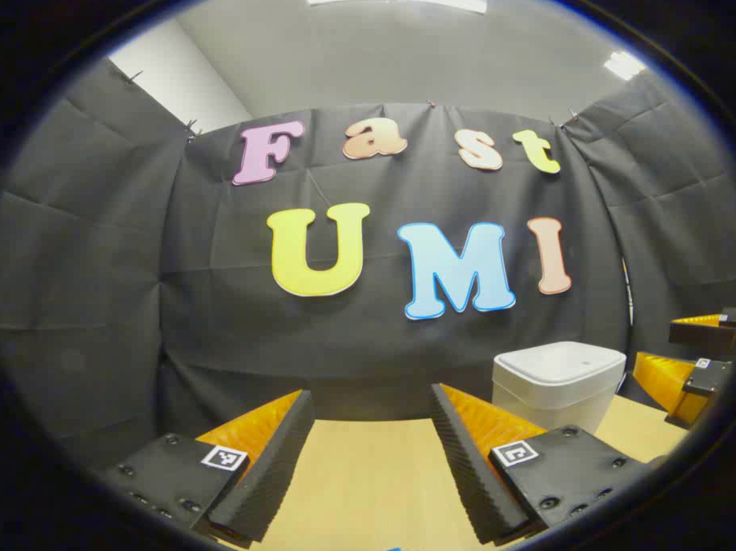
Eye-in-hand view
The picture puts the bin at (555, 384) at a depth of 26.8 cm.
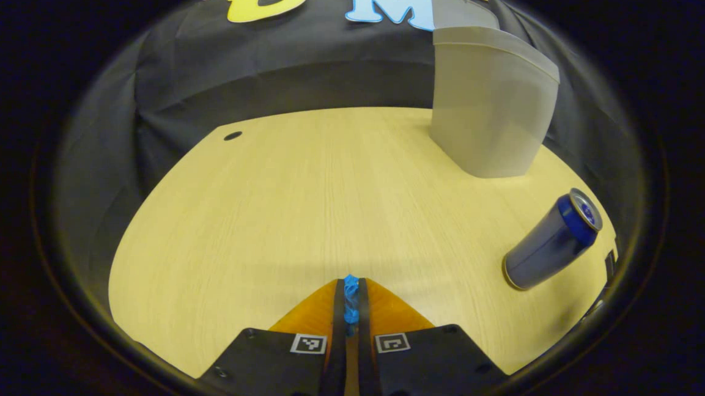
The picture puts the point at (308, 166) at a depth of 31.7 cm.
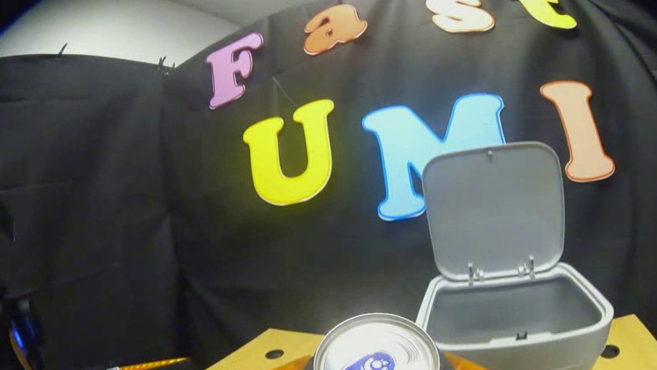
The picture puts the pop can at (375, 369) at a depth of 10.2 cm.
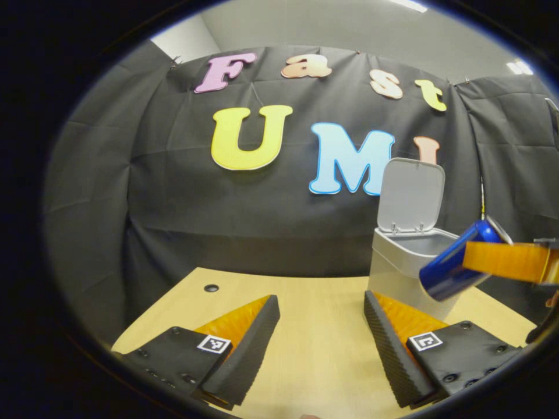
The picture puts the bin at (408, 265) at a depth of 24.2 cm.
